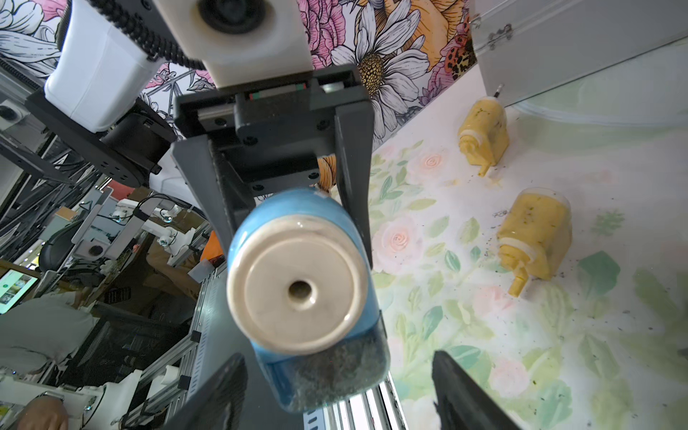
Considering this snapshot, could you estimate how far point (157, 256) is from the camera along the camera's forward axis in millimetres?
1363

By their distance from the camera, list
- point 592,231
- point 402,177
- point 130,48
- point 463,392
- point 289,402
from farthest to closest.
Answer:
point 402,177
point 592,231
point 130,48
point 289,402
point 463,392

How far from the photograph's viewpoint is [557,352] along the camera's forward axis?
0.808 ft

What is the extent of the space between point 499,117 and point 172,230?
1.298 m

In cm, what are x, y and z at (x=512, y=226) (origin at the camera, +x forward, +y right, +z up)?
(25.5, 18.5, -0.2)

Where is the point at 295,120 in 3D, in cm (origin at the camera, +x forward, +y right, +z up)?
(12.9, -2.3, 5.2)

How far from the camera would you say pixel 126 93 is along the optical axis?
238 mm

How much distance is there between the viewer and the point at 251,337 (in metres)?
0.090

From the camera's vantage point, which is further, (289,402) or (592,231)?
(592,231)

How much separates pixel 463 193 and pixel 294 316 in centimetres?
40.3

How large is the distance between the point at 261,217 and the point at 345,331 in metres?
0.054

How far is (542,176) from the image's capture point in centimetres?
34.3

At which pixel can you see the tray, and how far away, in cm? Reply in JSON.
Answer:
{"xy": [335, 368], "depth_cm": 10.6}

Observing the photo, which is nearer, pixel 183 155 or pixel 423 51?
pixel 183 155

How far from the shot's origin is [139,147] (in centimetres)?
32.2

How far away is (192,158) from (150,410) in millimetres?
801

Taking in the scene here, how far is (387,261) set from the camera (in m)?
0.438

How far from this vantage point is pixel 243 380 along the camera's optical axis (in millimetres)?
88
